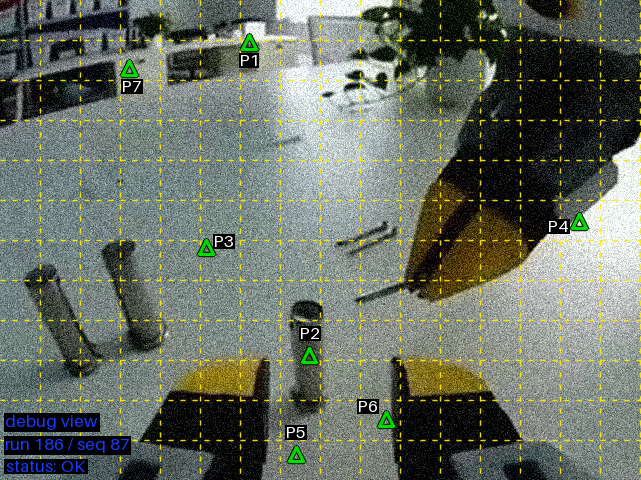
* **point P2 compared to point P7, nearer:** point P2
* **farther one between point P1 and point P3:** point P1
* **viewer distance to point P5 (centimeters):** 15.3
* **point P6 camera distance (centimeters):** 16.9
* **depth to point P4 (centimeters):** 32.9
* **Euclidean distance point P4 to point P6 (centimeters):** 30.3
